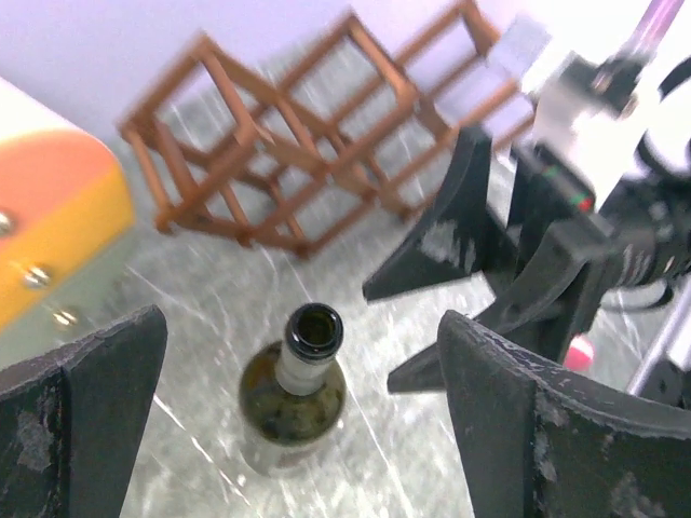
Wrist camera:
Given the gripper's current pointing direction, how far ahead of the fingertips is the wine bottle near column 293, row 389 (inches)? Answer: 1.4
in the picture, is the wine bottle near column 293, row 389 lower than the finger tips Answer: yes
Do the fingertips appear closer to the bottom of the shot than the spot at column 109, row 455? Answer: no
